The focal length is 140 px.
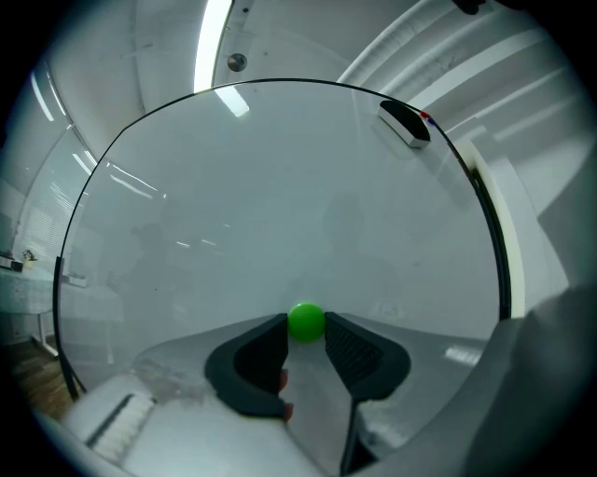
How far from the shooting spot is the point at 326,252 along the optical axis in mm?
116

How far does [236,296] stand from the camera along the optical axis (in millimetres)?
102

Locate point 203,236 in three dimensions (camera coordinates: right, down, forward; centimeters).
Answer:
(-8.9, -0.4, 11.4)

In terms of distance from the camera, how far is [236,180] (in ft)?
0.438

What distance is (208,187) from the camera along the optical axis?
0.130 m

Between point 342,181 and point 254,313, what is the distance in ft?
0.492

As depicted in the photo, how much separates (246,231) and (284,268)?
4.6cm

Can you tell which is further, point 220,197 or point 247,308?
point 220,197

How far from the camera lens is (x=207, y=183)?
13.2 cm

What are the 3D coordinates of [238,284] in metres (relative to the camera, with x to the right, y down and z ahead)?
(-0.050, 0.035, 0.105)

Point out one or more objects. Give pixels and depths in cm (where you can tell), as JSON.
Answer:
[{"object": "black eraser", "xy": [407, 124]}, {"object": "big whiteboard", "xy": [279, 185], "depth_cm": 13.3}, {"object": "small green ball-shaped magnet", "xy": [305, 320], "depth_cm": 10.3}]

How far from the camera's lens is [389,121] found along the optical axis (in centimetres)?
18.4

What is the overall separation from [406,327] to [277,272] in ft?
0.442

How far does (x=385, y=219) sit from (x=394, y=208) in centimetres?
2.1

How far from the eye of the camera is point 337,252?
11.7 cm

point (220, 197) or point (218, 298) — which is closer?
point (218, 298)

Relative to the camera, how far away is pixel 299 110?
0.183 metres

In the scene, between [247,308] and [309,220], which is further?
[309,220]
